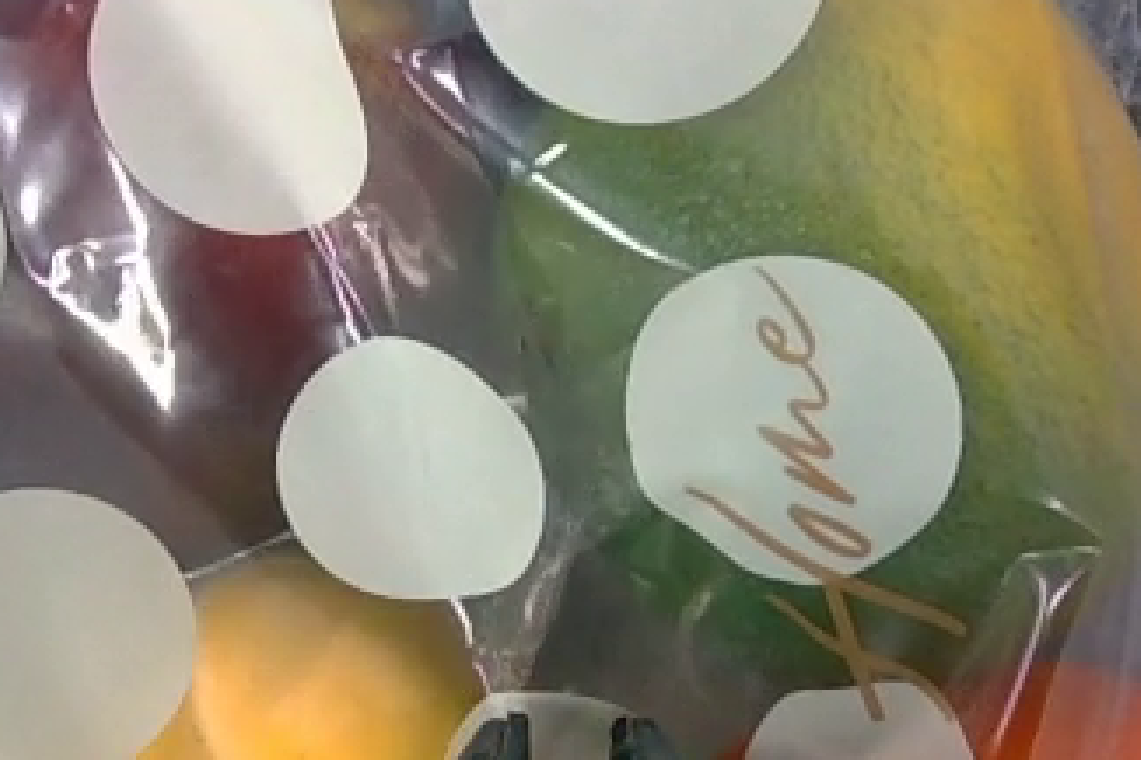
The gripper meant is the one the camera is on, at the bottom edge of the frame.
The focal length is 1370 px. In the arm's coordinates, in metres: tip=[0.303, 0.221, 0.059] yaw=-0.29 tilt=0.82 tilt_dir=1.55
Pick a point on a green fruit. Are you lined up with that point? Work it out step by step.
Green fruit: at (946, 148)
Going straight down, the gripper lands at: (568, 736)
Gap right in the picture ≈ 0.039 m
Gap up in the picture ≈ 0.058 m
Picture right, in the arm's axes = (cos(yaw), sin(yaw)) = (cos(-0.29), sin(-0.29)) = (0.958, -0.286)
Picture up, in the arm's axes = (-sin(yaw), cos(yaw)) = (0.286, 0.958)
Move = gap right × picture right + gap up × picture up = 0.039 × (0.958, -0.286) + 0.058 × (0.286, 0.958) = (0.054, 0.044) m
New position = tip + move = (0.303, 0.221) + (0.054, 0.044) = (0.357, 0.265) m
Length of the move = √(0.054² + 0.044²) = 0.070 m
Lined up (within 0.02 m)? 0.070 ≥ 0.02, so no
